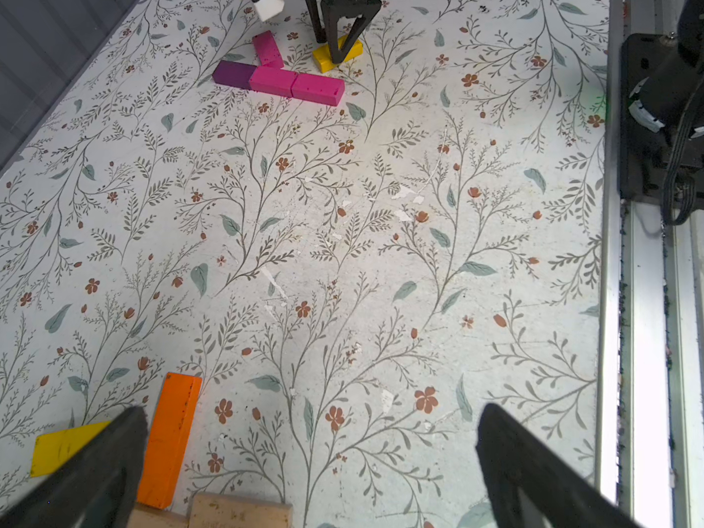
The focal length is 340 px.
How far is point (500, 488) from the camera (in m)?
0.084
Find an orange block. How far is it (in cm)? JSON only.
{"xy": [171, 424], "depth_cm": 27.6}
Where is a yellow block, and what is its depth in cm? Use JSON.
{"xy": [55, 447], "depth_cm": 28.4}
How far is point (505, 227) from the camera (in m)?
0.310
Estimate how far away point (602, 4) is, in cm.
40.1
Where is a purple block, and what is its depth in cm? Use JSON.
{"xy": [231, 74], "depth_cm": 44.4}
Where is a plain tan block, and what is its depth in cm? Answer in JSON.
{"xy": [235, 509], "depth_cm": 24.4}
